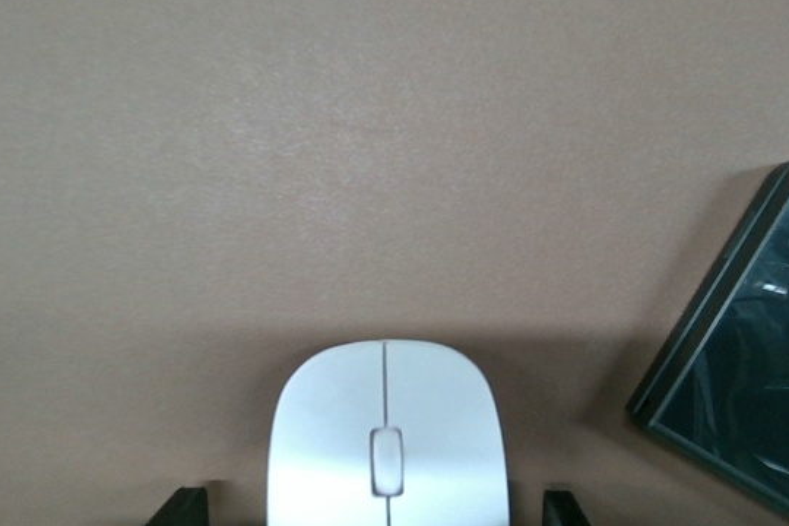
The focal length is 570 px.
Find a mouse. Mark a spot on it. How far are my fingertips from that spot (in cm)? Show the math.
Where the fingertips would meet: pixel (376, 503), depth ~ 16.4 cm
Mouse: pixel (386, 523), depth ~ 13.1 cm
Forward = object depth - fingertip depth = 13.1 - 16.4 = -3.3 cm
Right of the fingertips ~ 0.4 cm
Down from the fingertips ~ -0.8 cm
Total distance = sqrt(forward**2 + right**2 + down**2) = sqrt((-3.3)**2 + 0.4**2 + (-0.8)**2) = 3.4 cm
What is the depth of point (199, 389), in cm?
15.0
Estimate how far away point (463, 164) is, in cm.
14.8
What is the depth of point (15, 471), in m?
0.150
